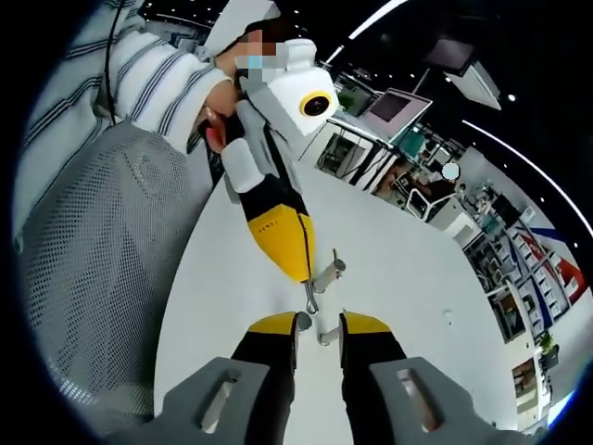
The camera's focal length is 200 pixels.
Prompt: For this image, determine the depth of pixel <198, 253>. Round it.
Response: 24 centimetres

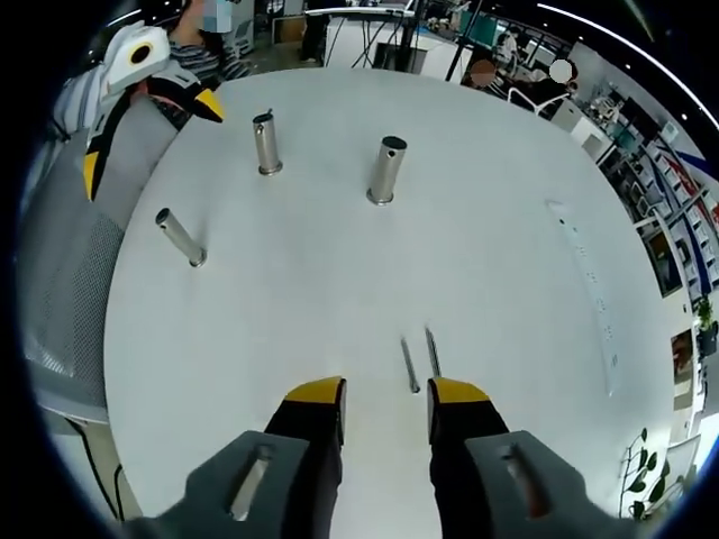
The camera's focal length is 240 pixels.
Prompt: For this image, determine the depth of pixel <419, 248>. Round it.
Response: 20 centimetres

